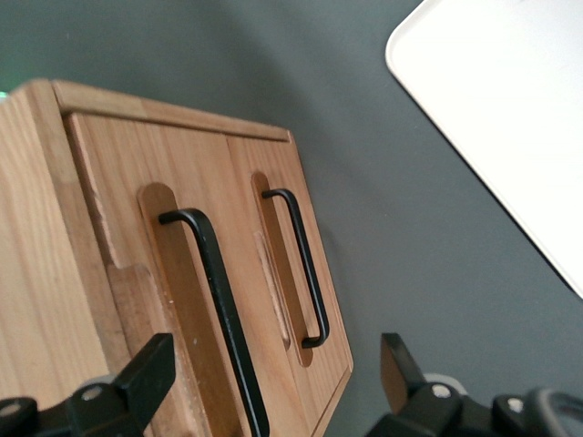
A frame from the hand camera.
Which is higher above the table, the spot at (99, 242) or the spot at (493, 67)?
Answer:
the spot at (99, 242)
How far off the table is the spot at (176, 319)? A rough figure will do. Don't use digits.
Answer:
twenty-nine centimetres
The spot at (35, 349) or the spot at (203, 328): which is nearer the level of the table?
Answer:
the spot at (203, 328)
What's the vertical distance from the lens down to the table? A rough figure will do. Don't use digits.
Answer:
forty-four centimetres
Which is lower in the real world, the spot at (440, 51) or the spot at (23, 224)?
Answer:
the spot at (440, 51)
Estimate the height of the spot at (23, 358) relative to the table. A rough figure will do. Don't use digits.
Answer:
thirty-three centimetres
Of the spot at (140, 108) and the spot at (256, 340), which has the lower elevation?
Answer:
the spot at (256, 340)
